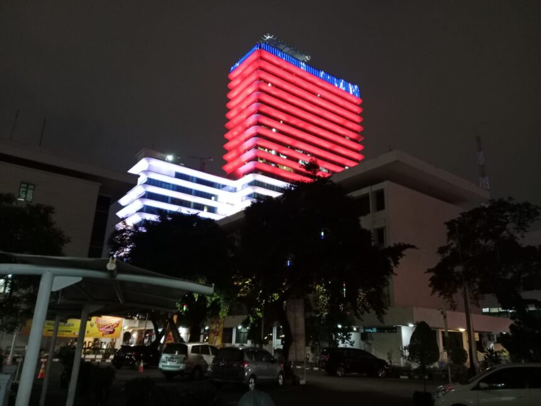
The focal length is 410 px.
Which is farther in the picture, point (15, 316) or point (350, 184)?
point (350, 184)

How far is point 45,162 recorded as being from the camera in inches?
2034

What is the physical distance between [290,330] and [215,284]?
7.80 metres

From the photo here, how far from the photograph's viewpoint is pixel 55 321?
11.2m

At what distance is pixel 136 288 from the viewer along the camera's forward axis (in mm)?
8375

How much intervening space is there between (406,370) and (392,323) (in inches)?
280

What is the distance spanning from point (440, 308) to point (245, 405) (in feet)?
138

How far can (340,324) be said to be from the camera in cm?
3700

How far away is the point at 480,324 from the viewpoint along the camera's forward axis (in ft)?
134

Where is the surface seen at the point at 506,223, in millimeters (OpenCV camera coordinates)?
(18723, 1650, 32688)

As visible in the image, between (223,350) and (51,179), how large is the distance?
41.4 m

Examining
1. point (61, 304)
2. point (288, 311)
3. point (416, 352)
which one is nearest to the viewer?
point (61, 304)

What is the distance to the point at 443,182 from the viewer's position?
5297 centimetres

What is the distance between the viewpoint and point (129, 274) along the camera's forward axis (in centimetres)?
616

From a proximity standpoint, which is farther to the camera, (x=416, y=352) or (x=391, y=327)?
(x=391, y=327)

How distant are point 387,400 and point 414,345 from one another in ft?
7.56

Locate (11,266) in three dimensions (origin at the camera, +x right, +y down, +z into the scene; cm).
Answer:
(-347, 85, 551)

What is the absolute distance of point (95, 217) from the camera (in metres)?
57.5

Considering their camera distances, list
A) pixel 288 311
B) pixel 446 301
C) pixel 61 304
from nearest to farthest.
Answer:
pixel 61 304
pixel 288 311
pixel 446 301

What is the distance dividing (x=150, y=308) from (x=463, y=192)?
177 ft

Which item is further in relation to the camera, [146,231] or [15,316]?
[146,231]

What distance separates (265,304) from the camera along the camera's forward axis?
26.1 meters

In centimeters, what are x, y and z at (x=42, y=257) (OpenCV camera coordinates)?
(-321, 76, 578)
